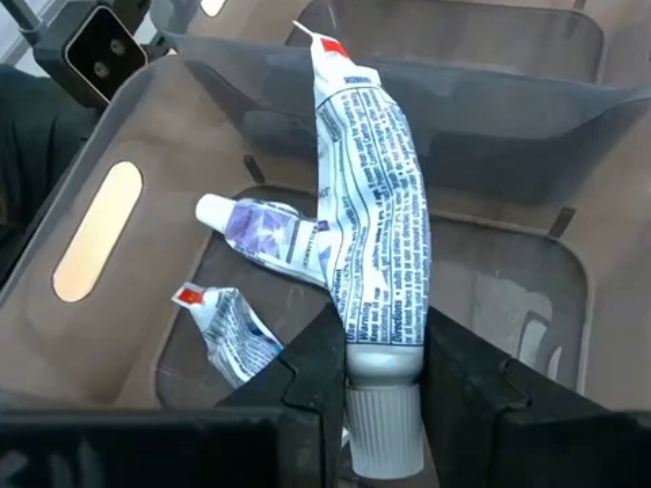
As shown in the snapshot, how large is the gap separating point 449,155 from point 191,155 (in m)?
0.12

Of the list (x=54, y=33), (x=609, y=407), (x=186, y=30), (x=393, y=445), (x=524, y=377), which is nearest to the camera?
(x=524, y=377)

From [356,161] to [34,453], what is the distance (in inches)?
3.30

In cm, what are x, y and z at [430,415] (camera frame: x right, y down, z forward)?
(2.1, 3.4, 8.5)

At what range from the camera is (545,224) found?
7.49 inches

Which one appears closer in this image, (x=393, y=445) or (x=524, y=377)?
(x=524, y=377)

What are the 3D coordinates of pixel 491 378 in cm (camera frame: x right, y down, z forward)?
(2.5, 2.0, 6.5)

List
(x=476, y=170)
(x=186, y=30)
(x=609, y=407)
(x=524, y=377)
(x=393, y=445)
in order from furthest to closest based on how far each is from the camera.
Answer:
(x=186, y=30)
(x=476, y=170)
(x=609, y=407)
(x=393, y=445)
(x=524, y=377)

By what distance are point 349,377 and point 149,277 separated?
0.14 meters

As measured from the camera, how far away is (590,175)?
157 mm

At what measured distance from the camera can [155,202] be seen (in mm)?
195

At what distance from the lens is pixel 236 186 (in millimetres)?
232

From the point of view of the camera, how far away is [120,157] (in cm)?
17.5

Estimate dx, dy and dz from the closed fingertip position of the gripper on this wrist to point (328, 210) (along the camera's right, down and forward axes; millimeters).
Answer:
(-11, -28, 0)

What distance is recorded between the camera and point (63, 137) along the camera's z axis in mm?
540

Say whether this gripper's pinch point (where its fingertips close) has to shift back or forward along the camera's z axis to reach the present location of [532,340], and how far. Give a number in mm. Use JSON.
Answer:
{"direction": "forward", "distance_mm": 69}

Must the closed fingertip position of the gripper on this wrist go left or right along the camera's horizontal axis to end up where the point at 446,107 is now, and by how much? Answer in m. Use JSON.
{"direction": "right", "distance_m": 0.030}

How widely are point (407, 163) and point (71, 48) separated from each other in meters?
0.23

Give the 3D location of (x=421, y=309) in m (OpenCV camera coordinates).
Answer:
(0.020, 0.014, 0.091)

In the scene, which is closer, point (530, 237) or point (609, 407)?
point (609, 407)

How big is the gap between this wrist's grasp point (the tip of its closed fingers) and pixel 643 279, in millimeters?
98

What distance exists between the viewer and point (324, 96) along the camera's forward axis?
0.369 feet

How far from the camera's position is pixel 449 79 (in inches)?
5.61

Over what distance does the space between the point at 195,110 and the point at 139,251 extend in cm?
6.7

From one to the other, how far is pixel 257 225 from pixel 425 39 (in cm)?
15.4

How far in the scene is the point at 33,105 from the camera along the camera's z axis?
561 millimetres

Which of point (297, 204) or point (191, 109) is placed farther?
point (297, 204)
